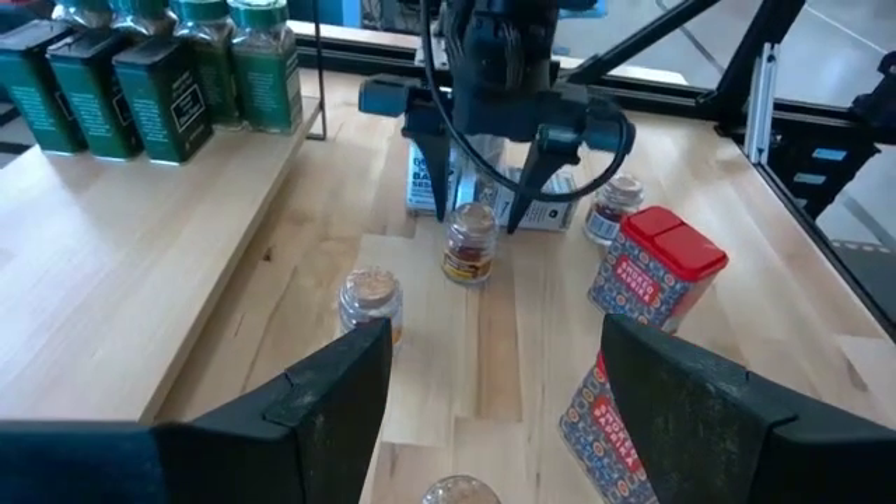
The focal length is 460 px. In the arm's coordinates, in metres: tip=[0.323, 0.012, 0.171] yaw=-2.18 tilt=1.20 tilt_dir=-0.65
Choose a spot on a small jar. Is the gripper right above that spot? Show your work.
Small jar: at (469, 245)
Where the gripper would land: below the image
Error right in the image ≈ 0.015 m
Error up in the image ≈ 0.190 m
Image right, in the arm's axes = (cos(yaw), sin(yaw)) = (cos(-2.18), sin(-2.18)) = (-0.572, -0.820)
Image up, in the arm's axes = (-sin(yaw), cos(yaw)) = (0.820, -0.572)
Move = error right · image right + error up · image up = 0.015 · (-0.572, -0.820) + 0.190 · (0.820, -0.572) = (0.147, -0.121) m
New position = tip + move = (0.323, 0.012) + (0.147, -0.121) = (0.470, -0.109) m
Length of the move = √(0.147² + (-0.121)²) = 0.190 m
Lined up (within 0.02 m)? 0.190 ≥ 0.02, so no
